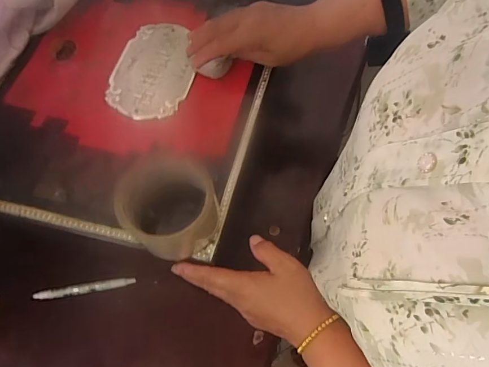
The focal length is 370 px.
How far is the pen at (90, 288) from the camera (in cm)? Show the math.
Edge pixels: (32, 298), (136, 280)
Actual span across the view ~ 13.3 cm
Apparent span = sqrt((136 - 32)**2 + (298 - 280)**2) = 106 px
Distance = focal length * actual span / apparent span = 370 * 13.3 / 106 = 46.4 cm
